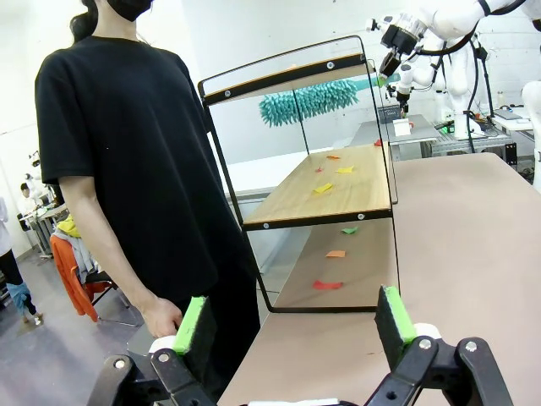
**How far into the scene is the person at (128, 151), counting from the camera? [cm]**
51.4 cm or so.

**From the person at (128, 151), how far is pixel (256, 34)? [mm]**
About 2953 mm, straight-line.

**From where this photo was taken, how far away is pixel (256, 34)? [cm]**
Its depth is about 289.6 cm.

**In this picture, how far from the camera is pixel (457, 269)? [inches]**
Roughly 17.0 in.

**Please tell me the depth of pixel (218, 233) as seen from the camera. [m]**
It's roughly 0.716 m from the lens.

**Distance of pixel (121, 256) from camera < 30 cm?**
no

